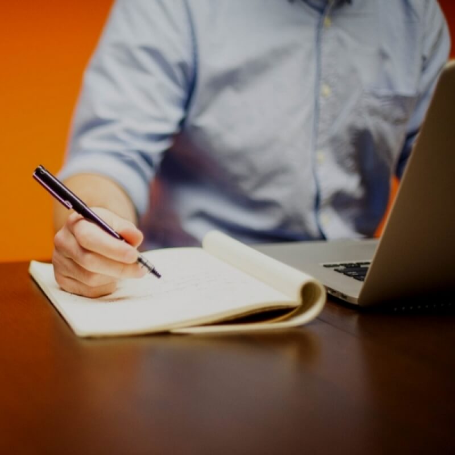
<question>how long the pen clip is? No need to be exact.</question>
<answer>about 4 cm</answer>
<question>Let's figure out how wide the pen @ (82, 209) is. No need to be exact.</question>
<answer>about 1 cm</answer>
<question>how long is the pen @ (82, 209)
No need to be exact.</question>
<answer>about 14 cm</answer>
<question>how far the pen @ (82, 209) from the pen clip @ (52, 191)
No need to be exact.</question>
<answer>about 4 cm</answer>
